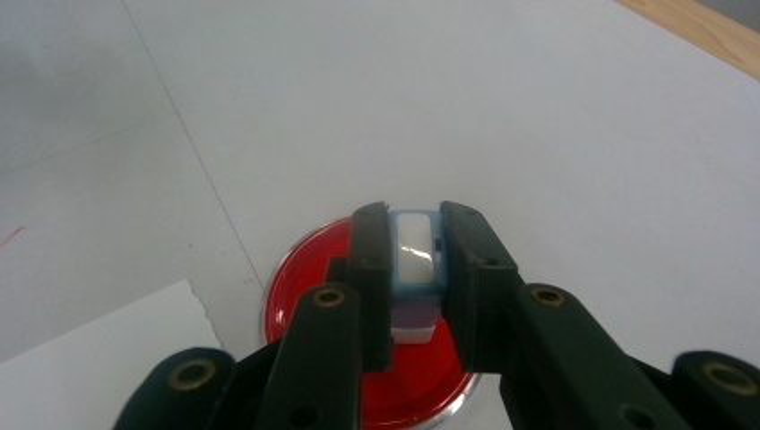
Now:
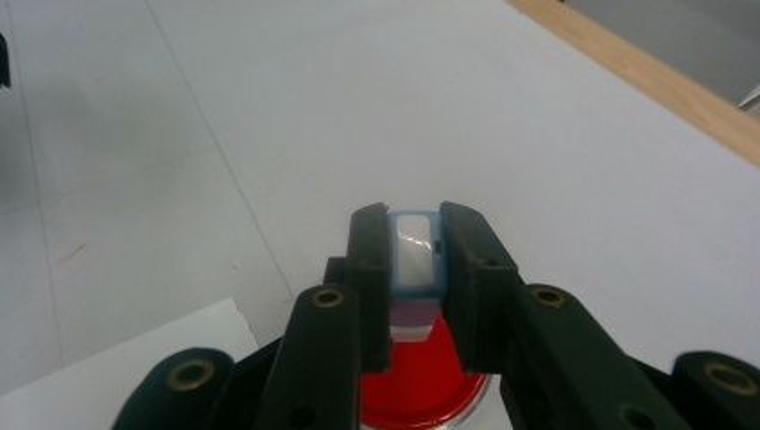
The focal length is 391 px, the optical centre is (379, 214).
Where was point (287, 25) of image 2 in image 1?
out of view
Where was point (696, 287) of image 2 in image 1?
[730, 248]
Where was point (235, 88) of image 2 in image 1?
[198, 48]
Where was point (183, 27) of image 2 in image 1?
out of view
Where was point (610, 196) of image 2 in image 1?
[626, 147]
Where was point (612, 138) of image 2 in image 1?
[628, 82]
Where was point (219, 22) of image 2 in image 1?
out of view
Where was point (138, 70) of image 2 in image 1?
[92, 34]
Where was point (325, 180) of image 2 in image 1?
[296, 143]
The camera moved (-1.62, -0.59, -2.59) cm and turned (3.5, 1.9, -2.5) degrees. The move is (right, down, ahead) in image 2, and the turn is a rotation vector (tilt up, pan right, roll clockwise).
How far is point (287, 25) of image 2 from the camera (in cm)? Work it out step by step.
Same point in image 1: out of view, so can't triangulate
Depth ≈ 31.4 cm
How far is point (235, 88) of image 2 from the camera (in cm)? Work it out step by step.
Same point in image 1: (198, 48)
Lens distortion: small
With the camera's turn undone = (198, 48) rotated by (-3.5, -1.9, 2.5) degrees = (194, 65)
Disparity in x = 194 - 235 = -41 px
Pixels from centre = 194 - 379 = -185 px
Depth = (focal length × move right - pixels from centre × move ahead) / disparity = (391 × (-1.62) - (-185) × (-2.59)) / (-41) = (-633.42 - 479.15) / (-41) = -1112.57 / (-41) = 27.1 cm
